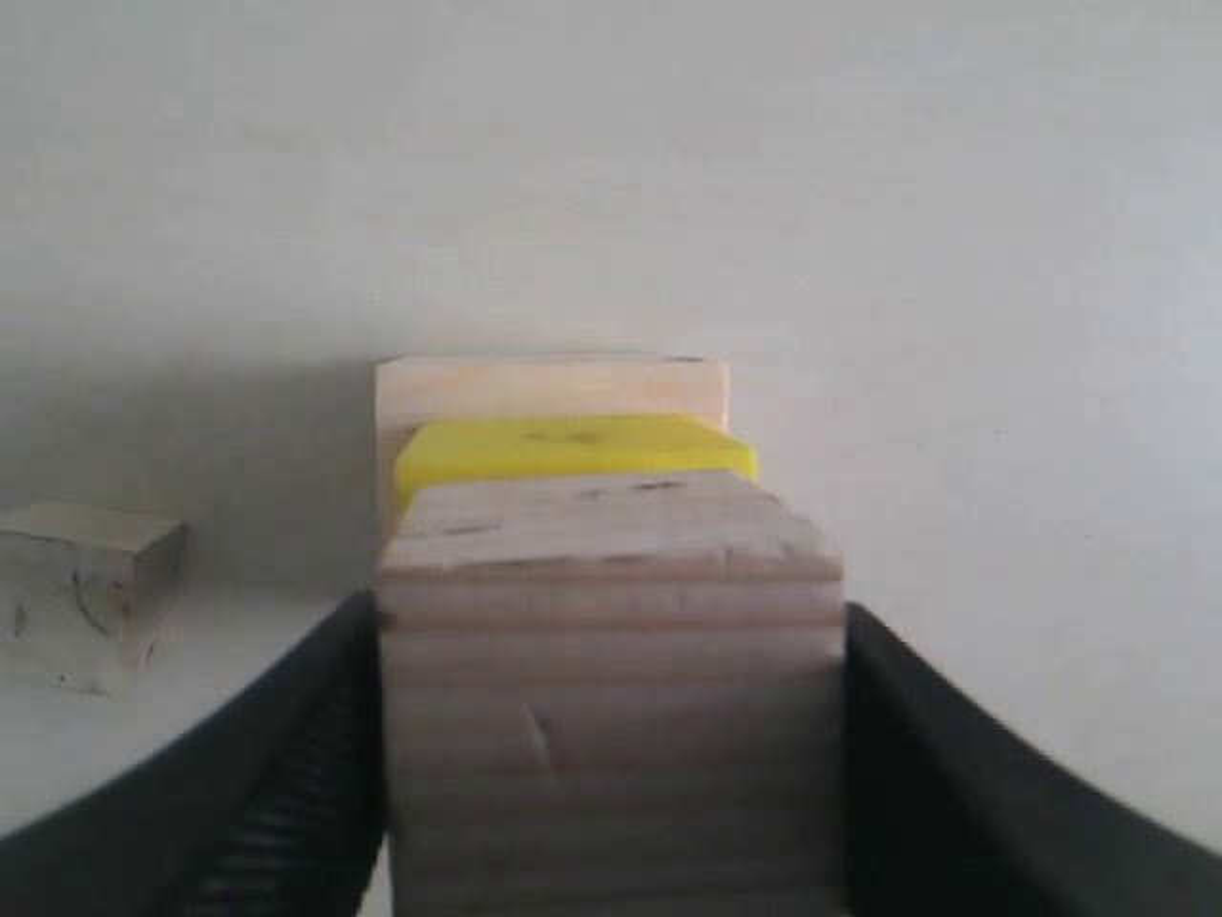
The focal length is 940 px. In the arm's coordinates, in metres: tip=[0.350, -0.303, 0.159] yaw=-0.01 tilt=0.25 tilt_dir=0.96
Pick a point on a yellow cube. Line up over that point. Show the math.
Yellow cube: at (499, 447)
Spot straight below the gripper: (620, 666)
Gap right in the image: about -0.013 m
Gap up in the image: about 0.019 m
Image right, in the arm's axes = (cos(yaw), sin(yaw)) = (cos(-0.01), sin(-0.01)) = (1.000, -0.010)
Image up, in the arm's axes = (-sin(yaw), cos(yaw)) = (0.010, 1.000)
Move = gap right * image right + gap up * image up = -0.013 * (1.000, -0.010) + 0.019 * (0.010, 1.000) = (-0.013, 0.019) m
Goal = tip + move = (0.350, -0.303) + (-0.013, 0.019) = (0.337, -0.284) m
Length of the move = sqrt((-0.013)^2 + 0.019^2) = 0.023 m
Lined up already (within 0.02 m)? 0.023 >= 0.02, so no
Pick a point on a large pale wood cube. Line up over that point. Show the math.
Large pale wood cube: at (86, 574)
Spot straight below the gripper: (620, 666)
Gap right in the image: about -0.116 m
Gap up in the image: about -0.027 m (measured parallel to the ground, though from here the point appears above the landing spot)
Image right, in the arm's axes = (cos(yaw), sin(yaw)) = (cos(-0.01), sin(-0.01)) = (1.000, -0.010)
Image up, in the arm's axes = (-sin(yaw), cos(yaw)) = (0.010, 1.000)
Move = gap right * image right + gap up * image up = -0.116 * (1.000, -0.010) + (-0.027) * (0.010, 1.000) = (-0.116, -0.026) m
Goal = tip + move = (0.350, -0.303) + (-0.116, -0.026) = (0.234, -0.329) m
Length of the move = sqrt((-0.116)^2 + (-0.026)^2) = 0.119 m
Lined up already (within 0.02 m)? 0.119 >= 0.02, so no
